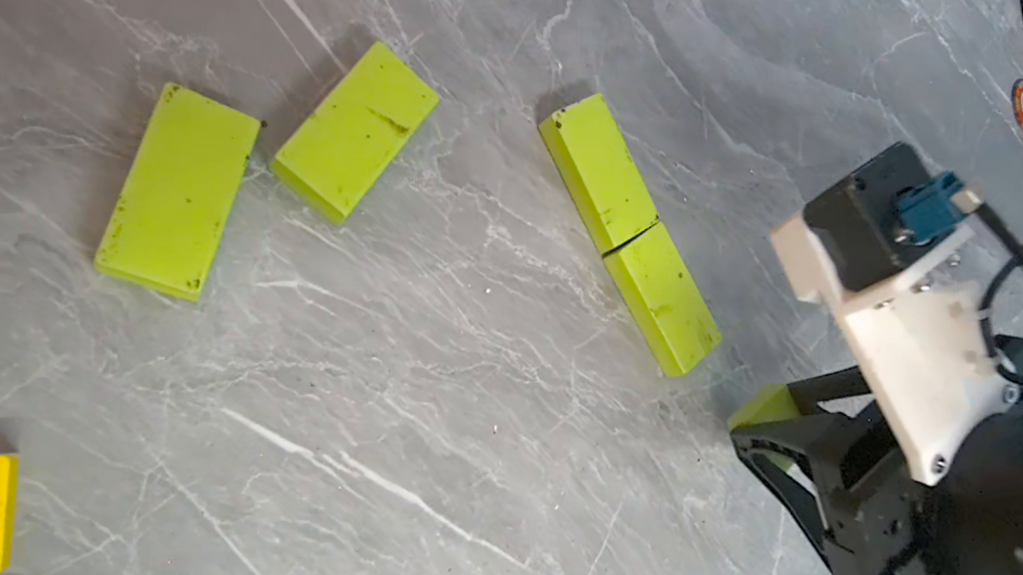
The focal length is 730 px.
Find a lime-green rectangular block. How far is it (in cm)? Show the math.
Position in the image: (579, 134)
Edge pixels: (568, 106), (632, 239)
Span in the image = √((632 - 568)² + (239 - 106)²) = 148 px
True span ≈ 6.0 cm
Depth = focal length × true span / span in the image = 730 × 6.0 / 148 = 29.6 cm
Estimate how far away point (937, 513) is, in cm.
24.2
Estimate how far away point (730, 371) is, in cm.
35.5
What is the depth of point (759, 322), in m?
0.370
